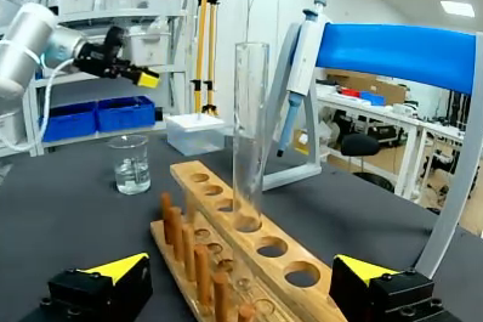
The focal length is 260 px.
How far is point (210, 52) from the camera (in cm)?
192.3
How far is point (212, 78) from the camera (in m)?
2.032
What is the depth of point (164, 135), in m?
0.703
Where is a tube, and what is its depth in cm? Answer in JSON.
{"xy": [253, 55], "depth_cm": 13.2}
